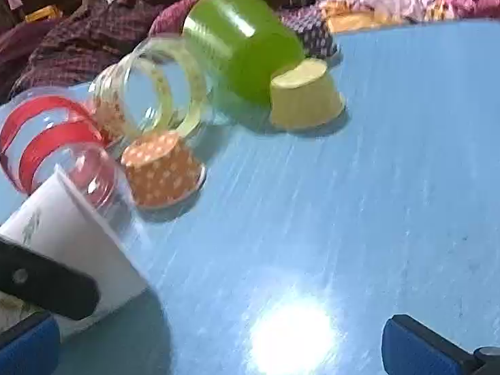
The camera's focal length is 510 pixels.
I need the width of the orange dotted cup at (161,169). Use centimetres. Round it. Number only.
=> 4
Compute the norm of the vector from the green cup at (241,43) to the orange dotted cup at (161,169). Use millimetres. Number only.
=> 102
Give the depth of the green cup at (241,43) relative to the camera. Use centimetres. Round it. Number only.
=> 31
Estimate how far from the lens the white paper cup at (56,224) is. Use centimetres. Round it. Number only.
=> 19
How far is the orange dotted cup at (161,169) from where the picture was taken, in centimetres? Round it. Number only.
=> 27
